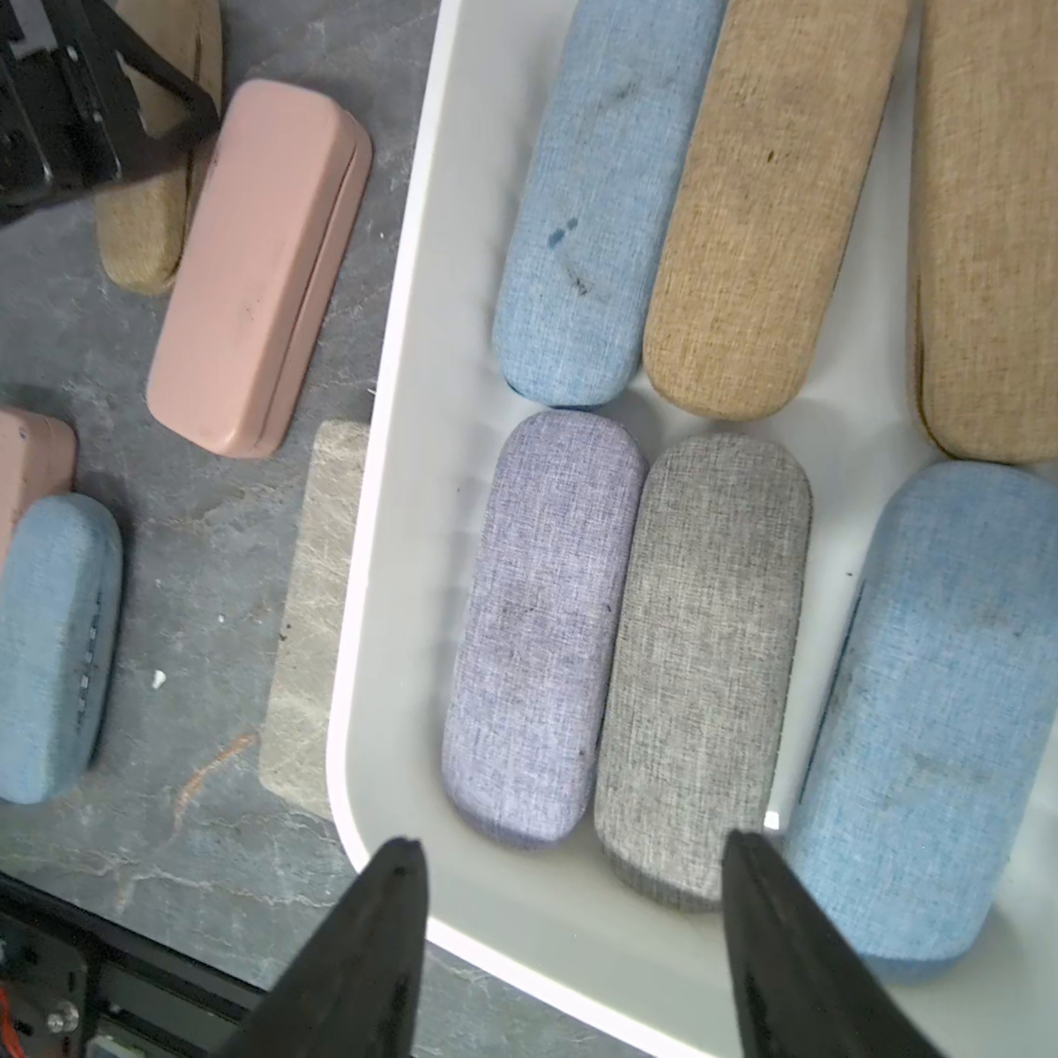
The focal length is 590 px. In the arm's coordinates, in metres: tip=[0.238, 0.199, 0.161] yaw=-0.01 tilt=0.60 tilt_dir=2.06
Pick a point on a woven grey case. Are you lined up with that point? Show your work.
Woven grey case: at (705, 644)
Spot straight below the gripper: (681, 709)
Gap right in the image ≈ 0.008 m
Gap up in the image ≈ 0.020 m
Image right, in the arm's axes = (cos(yaw), sin(yaw)) = (cos(-0.01), sin(-0.01)) = (1.000, -0.010)
Image up, in the arm's axes = (-sin(yaw), cos(yaw)) = (0.010, 1.000)
Move = gap right * image right + gap up * image up = 0.008 * (1.000, -0.010) + 0.020 * (0.010, 1.000) = (0.008, 0.020) m
New position = tip + move = (0.238, 0.199) + (0.008, 0.020) = (0.246, 0.219) m
Distance to move = sqrt(0.008^2 + 0.020^2) = 0.022 m
Lined up (within 0.02 m)? 0.022 >= 0.02, so no
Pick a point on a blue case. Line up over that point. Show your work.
Blue case: at (975, 578)
Spot straight below the gripper: (681, 709)
Gap right in the image ≈ 0.088 m
Gap up in the image ≈ 0.042 m
Image right, in the arm's axes = (cos(yaw), sin(yaw)) = (cos(-0.01), sin(-0.01)) = (1.000, -0.010)
Image up, in the arm's axes = (-sin(yaw), cos(yaw)) = (0.010, 1.000)
Move = gap right * image right + gap up * image up = 0.088 * (1.000, -0.010) + 0.042 * (0.010, 1.000) = (0.088, 0.041) m
New position = tip + move = (0.238, 0.199) + (0.088, 0.041) = (0.326, 0.240) m
Distance to move = sqrt(0.088^2 + 0.041^2) = 0.097 m
Lined up to begin with (within 0.02 m)? 0.097 >= 0.02, so no
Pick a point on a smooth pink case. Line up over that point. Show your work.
Smooth pink case: at (294, 152)
Spot straight below the gripper: (681, 709)
Gap right in the image ≈ -0.176 m
Gap up in the image ≈ 0.220 m
Image right, in the arm's axes = (cos(yaw), sin(yaw)) = (cos(-0.01), sin(-0.01)) = (1.000, -0.010)
Image up, in the arm's axes = (-sin(yaw), cos(yaw)) = (0.010, 1.000)
Move = gap right * image right + gap up * image up = -0.176 * (1.000, -0.010) + 0.220 * (0.010, 1.000) = (-0.174, 0.222) m
New position = tip + move = (0.238, 0.199) + (-0.174, 0.222) = (0.064, 0.421) m
Distance to move = sqrt((-0.174)^2 + 0.222^2) = 0.282 m
Lined up to begin with (within 0.02 m)? 0.282 >= 0.02, so no
